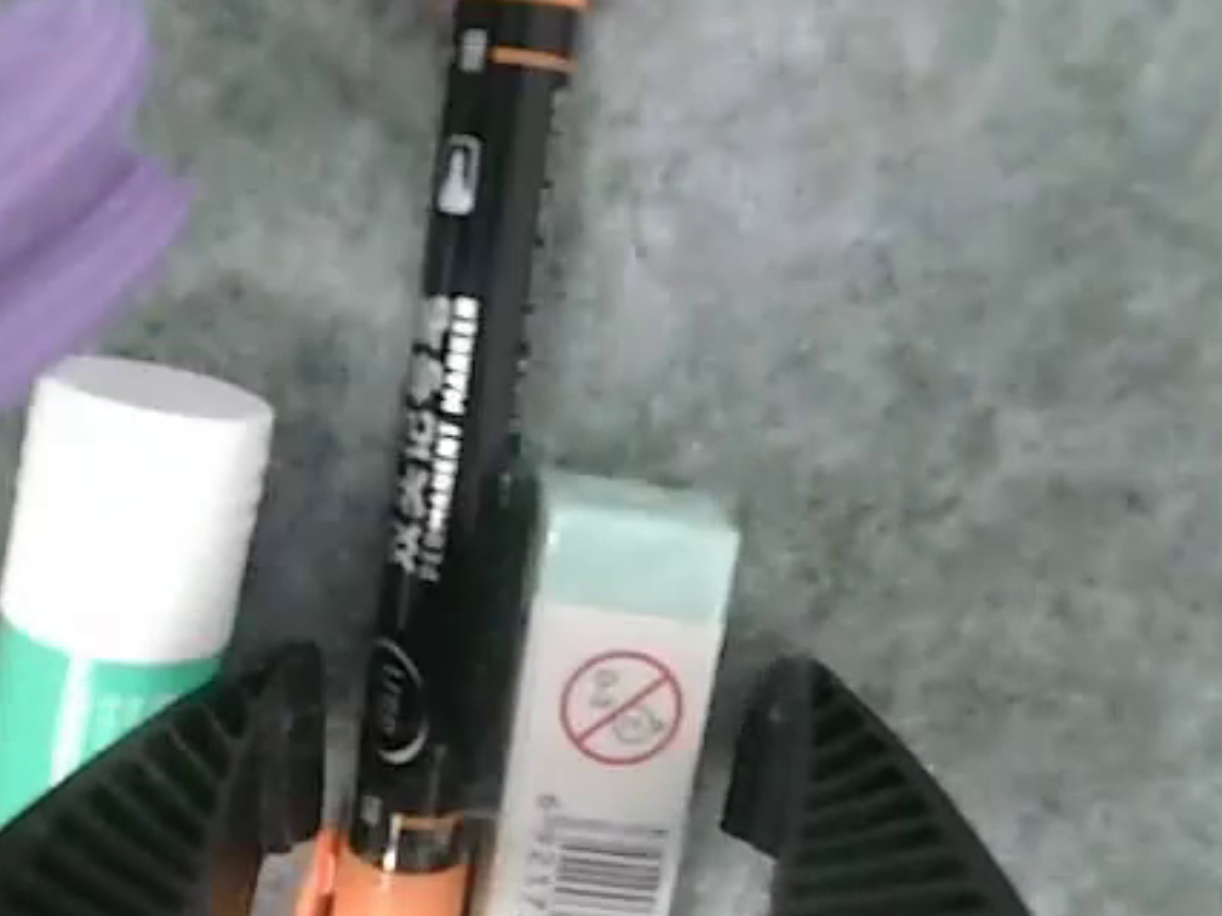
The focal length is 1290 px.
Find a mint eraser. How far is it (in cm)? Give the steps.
Location: (602, 777)
Edges: (498, 804), (682, 831)
Size in the image = √((682 − 498)² + (831 − 804)²) = 186 px
Physical size ≈ 1.6 cm
Depth = focal length × physical size / size in the image = 1290 × 1.6 / 186 = 11.1 cm
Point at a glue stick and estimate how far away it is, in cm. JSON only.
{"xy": [124, 565], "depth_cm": 10.7}
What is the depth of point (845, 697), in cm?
11.1
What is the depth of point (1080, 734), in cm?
12.2
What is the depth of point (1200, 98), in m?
0.112
